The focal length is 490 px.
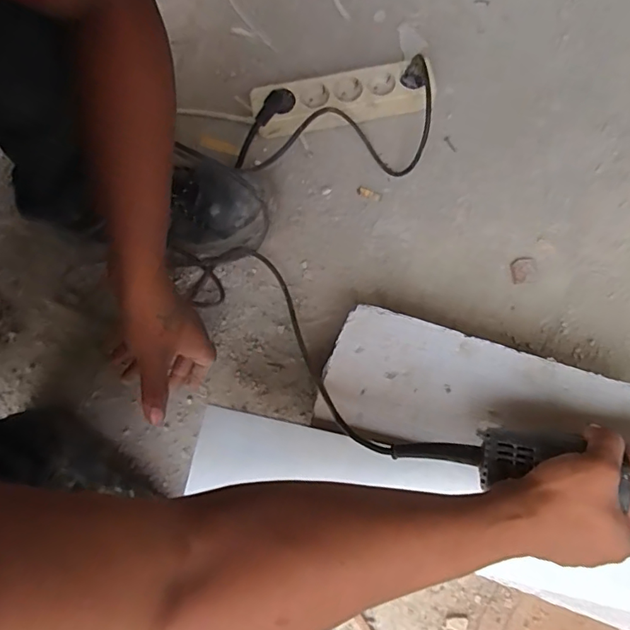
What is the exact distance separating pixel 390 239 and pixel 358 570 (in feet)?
1.396

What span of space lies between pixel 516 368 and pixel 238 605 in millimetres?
312

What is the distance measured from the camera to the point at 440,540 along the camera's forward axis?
28.9 centimetres

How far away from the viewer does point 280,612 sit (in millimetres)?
256

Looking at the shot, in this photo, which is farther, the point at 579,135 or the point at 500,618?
the point at 579,135

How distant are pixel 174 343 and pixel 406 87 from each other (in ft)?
1.483

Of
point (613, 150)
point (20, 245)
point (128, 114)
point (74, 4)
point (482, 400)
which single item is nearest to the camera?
point (74, 4)

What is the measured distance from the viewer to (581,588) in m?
0.397

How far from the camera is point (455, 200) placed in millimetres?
624

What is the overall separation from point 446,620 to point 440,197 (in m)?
0.483

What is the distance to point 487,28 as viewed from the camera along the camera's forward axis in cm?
68.7

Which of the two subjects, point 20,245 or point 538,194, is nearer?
point 538,194

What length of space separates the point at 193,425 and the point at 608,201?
0.584 meters

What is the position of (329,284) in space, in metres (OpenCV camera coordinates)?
(0.021, -0.040, 0.620)

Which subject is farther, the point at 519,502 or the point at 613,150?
the point at 613,150

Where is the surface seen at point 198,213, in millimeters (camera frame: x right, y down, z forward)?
(-131, -119, 583)

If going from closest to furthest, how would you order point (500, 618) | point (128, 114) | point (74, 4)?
point (74, 4) → point (128, 114) → point (500, 618)

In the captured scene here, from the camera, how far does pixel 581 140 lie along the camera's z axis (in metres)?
0.611

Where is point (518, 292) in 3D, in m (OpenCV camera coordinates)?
(0.250, -0.028, 0.579)

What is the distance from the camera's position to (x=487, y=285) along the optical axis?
1.927ft

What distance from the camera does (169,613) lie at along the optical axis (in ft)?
0.800

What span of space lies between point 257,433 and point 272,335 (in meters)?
0.164

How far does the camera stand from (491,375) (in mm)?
452
